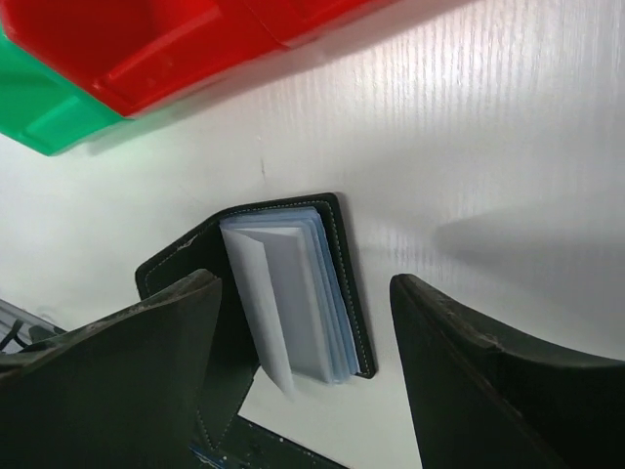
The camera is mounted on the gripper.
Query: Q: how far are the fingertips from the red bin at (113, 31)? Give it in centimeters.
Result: 18
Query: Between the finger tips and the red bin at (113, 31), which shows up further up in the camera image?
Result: The red bin at (113, 31)
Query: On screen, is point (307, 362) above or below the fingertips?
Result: Below
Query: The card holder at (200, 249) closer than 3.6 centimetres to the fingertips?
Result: No
